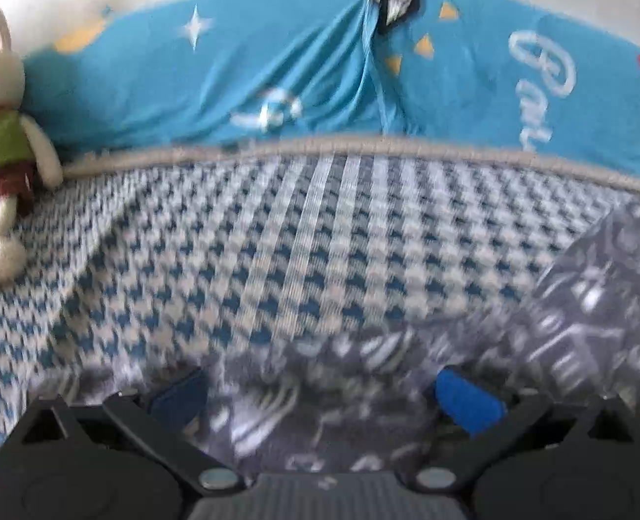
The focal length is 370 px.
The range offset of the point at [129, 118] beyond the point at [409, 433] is 23 cm.
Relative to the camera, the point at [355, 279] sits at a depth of 22 cm.
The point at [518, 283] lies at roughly 21 cm from the camera.
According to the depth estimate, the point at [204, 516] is 5 cm from the camera.
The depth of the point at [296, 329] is 20 cm.
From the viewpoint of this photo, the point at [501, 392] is 9 cm away.
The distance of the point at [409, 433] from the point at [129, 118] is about 40 cm.
